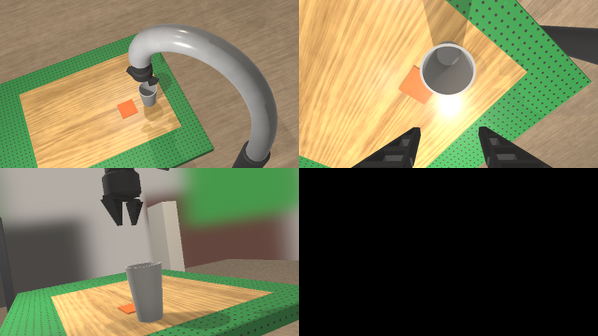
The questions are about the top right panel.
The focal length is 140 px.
Question: distance from camera to point 530,8? Answer in centimeters.
Answer: As far as I can tell, point 530,8 is 83.5 centimetres from the camera.

Question: From where this photo was taken, how far away is the cup located at 447,69? Answer in centimeters.
Answer: Looking through the camera, the cup located at 447,69 is about 23.6 centimetres away.

Question: Distance of the tile located at 416,86 from the lens? Answer in centimeters.
Answer: From where the picture was taken, the tile located at 416,86 is about 27.2 centimetres away.

Question: Is point 368,68 more remote from the camera than point 467,118? (yes/no)
Answer: no

Question: point 419,149 further than 60 centimetres from cam
(yes/no)
Answer: no

Question: What is the distance between the camera and point 584,157? Answer in centimeters.
Answer: The range from the camera to point 584,157 is 138.9 centimetres.

Question: Tell me: point 370,149 or point 583,64, which is nearer the camera?
Answer: Of point 370,149 and point 583,64, the shallower in depth is point 370,149.

Question: How much distance lies between the tile located at 416,86 and the cup located at 447,69, point to point? Answer in centimeters.
Answer: A straight line from the tile located at 416,86 to the cup located at 447,69 would be 7.9 centimetres long.

